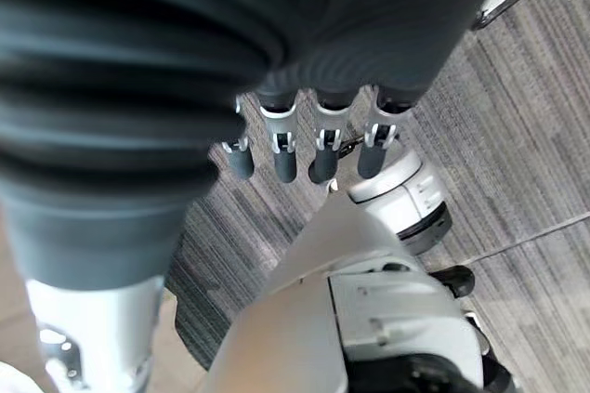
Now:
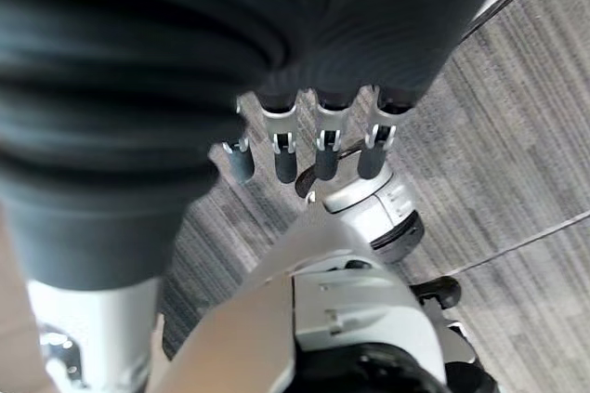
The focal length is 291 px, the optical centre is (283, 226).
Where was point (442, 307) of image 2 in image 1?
[455, 295]
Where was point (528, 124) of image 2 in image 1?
[554, 112]
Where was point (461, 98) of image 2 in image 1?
[486, 83]
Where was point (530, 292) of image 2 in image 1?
[544, 282]
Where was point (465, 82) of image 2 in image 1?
[491, 65]
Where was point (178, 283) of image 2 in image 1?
[189, 267]
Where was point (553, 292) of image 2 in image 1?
[568, 283]
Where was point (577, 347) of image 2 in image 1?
[588, 338]
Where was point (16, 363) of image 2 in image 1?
[36, 342]
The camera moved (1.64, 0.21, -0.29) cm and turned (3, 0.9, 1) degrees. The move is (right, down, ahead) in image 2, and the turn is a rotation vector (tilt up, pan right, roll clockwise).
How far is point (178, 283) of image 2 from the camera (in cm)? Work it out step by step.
Match in image 1: (189, 267)
Lens distortion: small
With the camera's turn undone = (189, 267) rotated by (-3, -0.9, -1) degrees = (184, 285)
Parallax in x = 184 - 178 = 6 px, too small to triangulate
Depth: about 81.3 cm
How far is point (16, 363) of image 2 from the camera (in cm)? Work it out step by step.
Match in image 1: (36, 342)
Lens distortion: small
With the camera's turn undone = (36, 342) rotated by (-3, -0.9, -1) degrees = (24, 366)
Parallax in x = 24 - 16 = 8 px, too small to triangulate
Depth: about 41.7 cm
